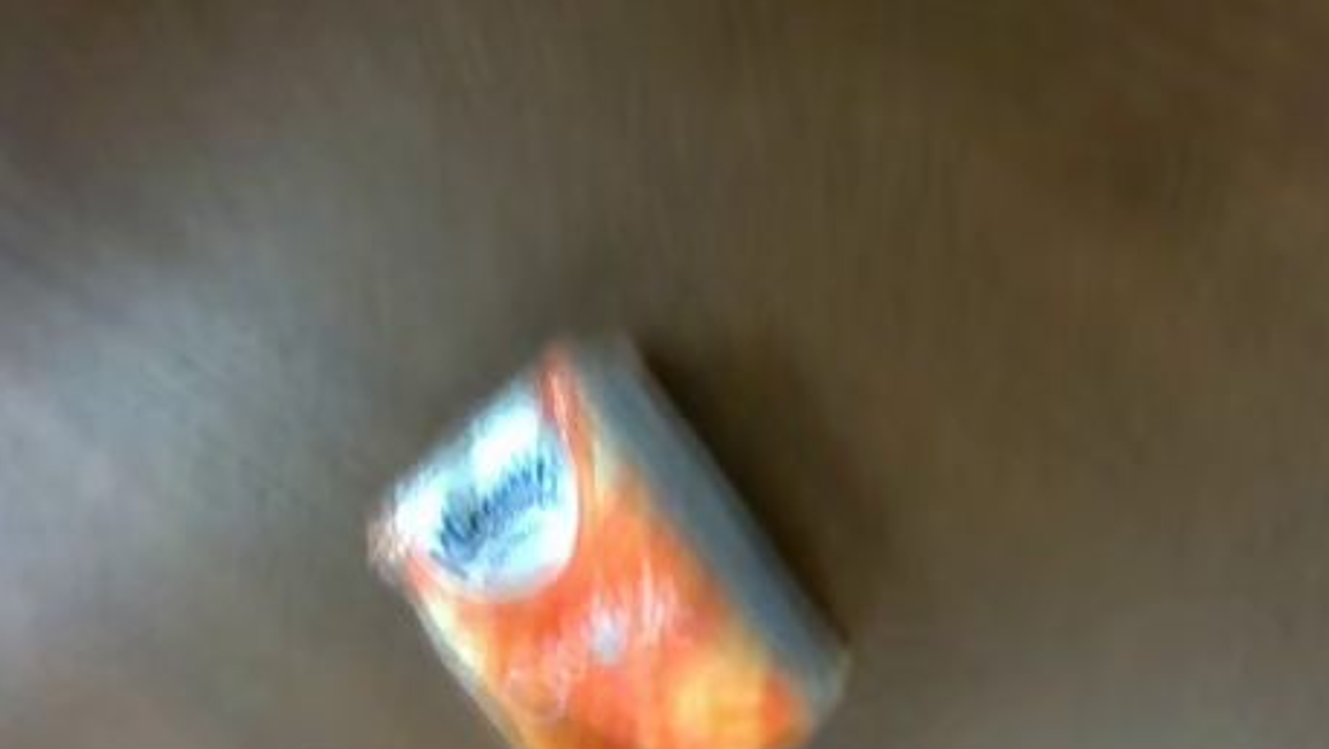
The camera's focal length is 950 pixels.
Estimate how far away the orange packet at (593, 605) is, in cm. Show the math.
True size ≈ 5.7 cm
Endpoints: (471, 693), (736, 504)
Size in the image = √((736 − 471)² + (693 − 504)²) = 325 px
Distance = focal length × true size ÷ size in the image = 950 × 5.7 ÷ 325 = 16.7 cm
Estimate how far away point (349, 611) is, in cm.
19.8
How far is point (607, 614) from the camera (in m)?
0.16
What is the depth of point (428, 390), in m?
0.19
